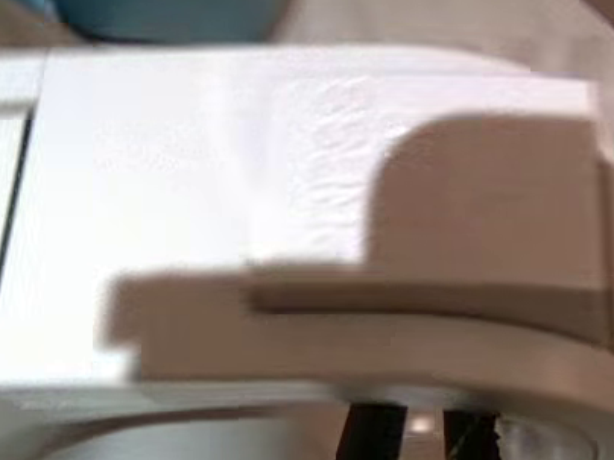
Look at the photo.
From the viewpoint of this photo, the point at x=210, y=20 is 0.30m away.
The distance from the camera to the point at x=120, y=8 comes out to 0.30m.
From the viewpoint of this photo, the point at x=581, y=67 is 0.29m away.
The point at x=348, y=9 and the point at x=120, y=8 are 0.07m apart.
